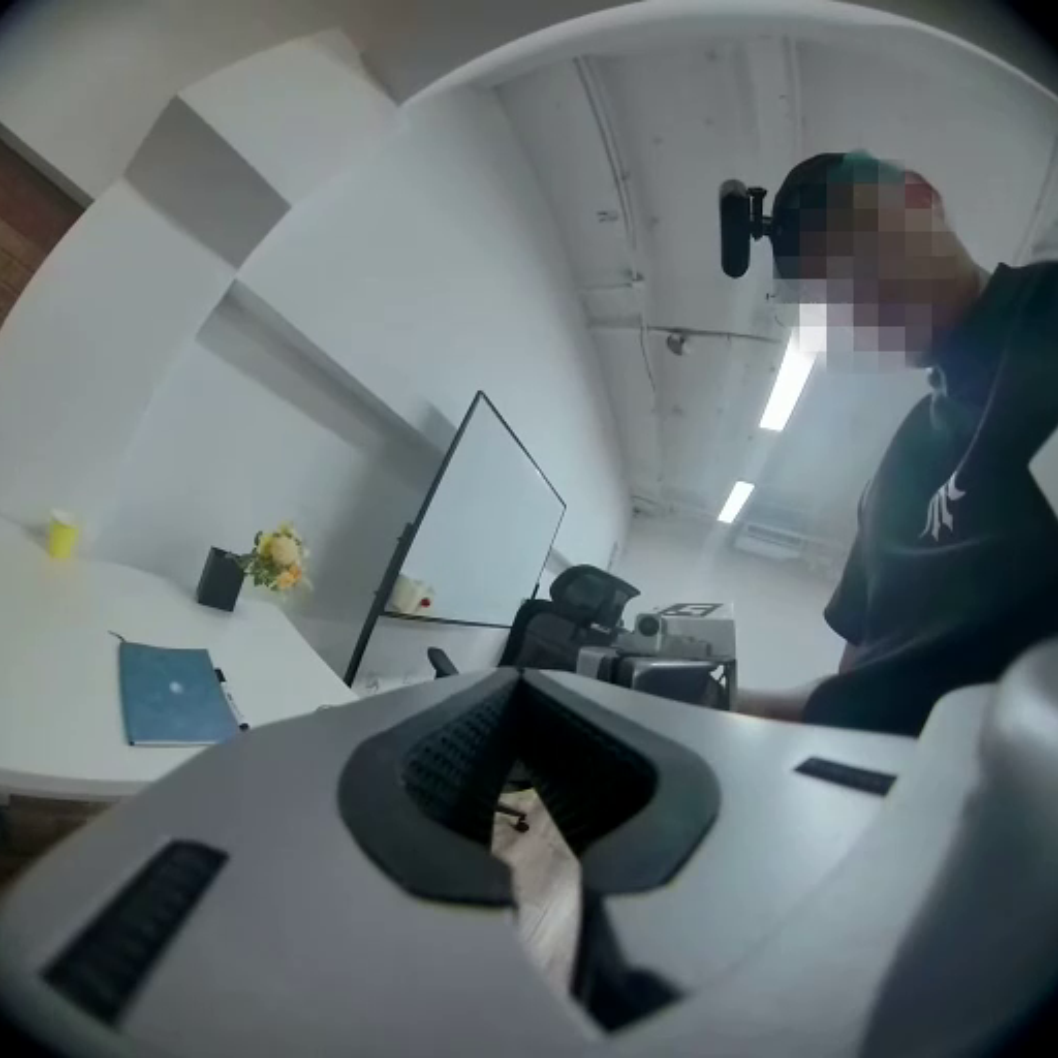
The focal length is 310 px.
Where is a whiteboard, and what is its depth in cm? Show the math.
Pixel: (482, 542)
Edges: (452, 620), (519, 442)
Apparent span = √((519 − 452)² + (620 − 442)²) = 190 px
Physical span ≈ 88.6 cm
Depth = focal length × physical span / apparent span = 310 × 88.6 / 190 = 144.6 cm
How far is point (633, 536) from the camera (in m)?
5.622
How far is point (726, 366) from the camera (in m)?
2.262
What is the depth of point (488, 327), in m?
1.310
